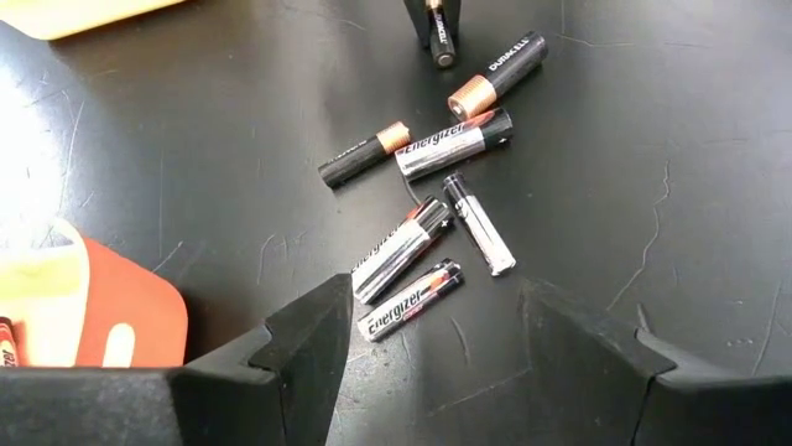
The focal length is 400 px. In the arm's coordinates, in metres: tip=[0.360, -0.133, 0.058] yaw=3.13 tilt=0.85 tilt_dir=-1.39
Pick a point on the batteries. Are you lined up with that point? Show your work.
Batteries: pixel (427, 205)
Where the gripper would land, going straight down: (453, 336)
Offset right in the image ≈ -0.007 m
Offset up in the image ≈ 0.051 m
Image right, in the arm's axes = (cos(yaw), sin(yaw)) = (cos(3.13), sin(3.13)) = (-1.000, 0.012)
Image up, in the arm's axes = (-sin(yaw), cos(yaw)) = (-0.012, -1.000)
Move = offset right × image right + offset up × image up = -0.007 × (-1.000, 0.012) + 0.051 × (-0.012, -1.000) = (0.006, -0.051) m
New position = tip + move = (0.360, -0.133) + (0.006, -0.051) = (0.366, -0.184) m
Distance to move = √(0.006² + (-0.051)²) = 0.051 m
Lined up (within 0.02 m)? 0.051 ≥ 0.02, so no
